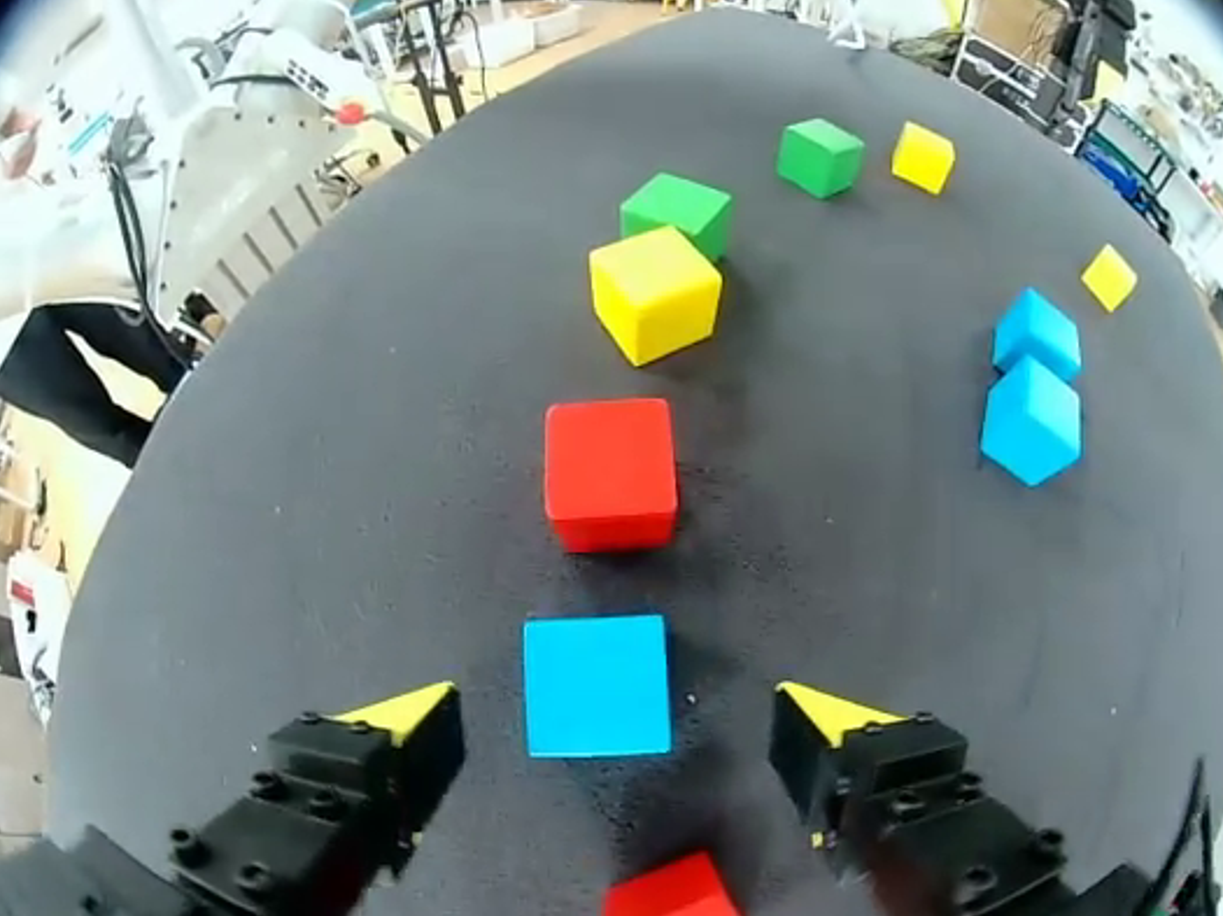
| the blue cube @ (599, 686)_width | 3.1 cm. |
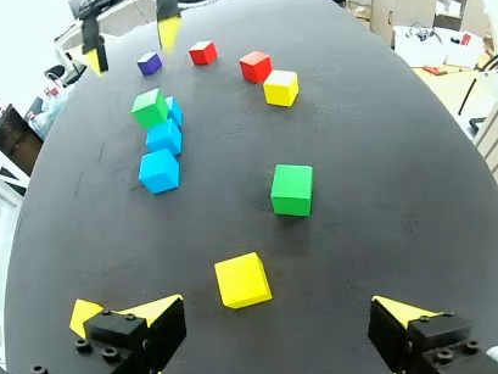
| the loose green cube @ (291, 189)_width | 3.1 cm. |
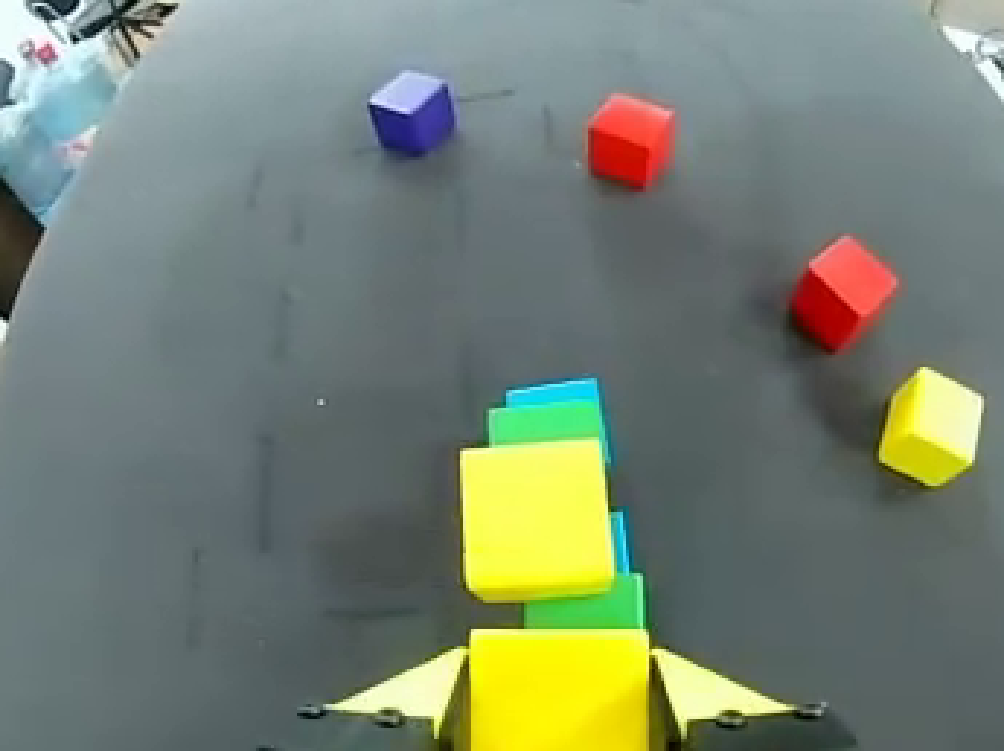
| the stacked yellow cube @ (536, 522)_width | 3.1 cm. |
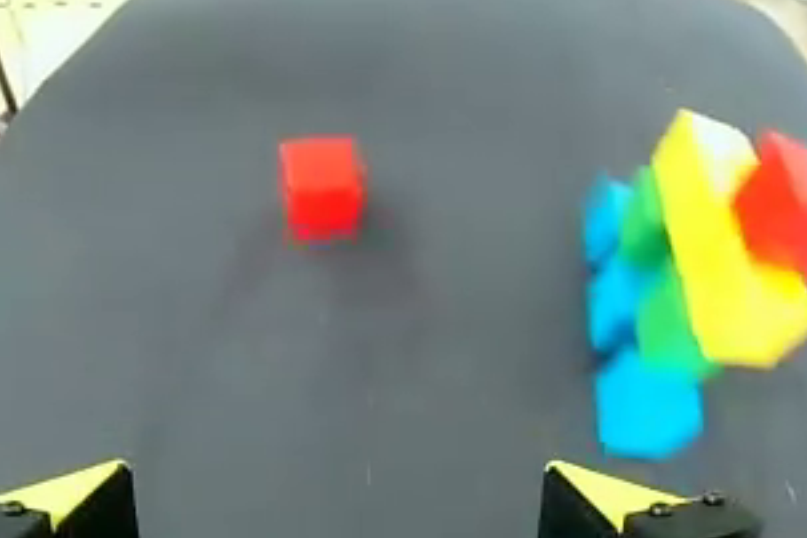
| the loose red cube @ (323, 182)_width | 3.4 cm. |
